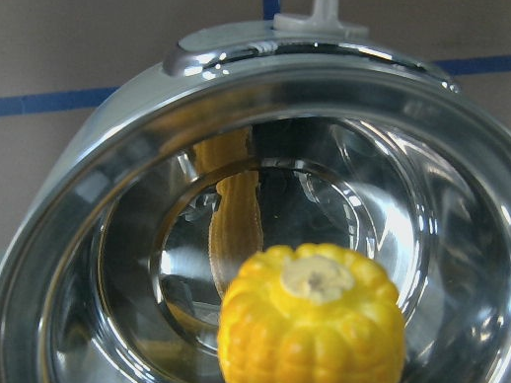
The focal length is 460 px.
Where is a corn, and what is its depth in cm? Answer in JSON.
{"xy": [311, 330], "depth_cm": 10.5}
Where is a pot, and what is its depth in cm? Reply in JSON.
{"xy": [484, 276], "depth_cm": 22.5}
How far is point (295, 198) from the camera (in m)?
0.266
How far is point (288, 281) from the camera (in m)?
0.110
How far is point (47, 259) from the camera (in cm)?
15.5
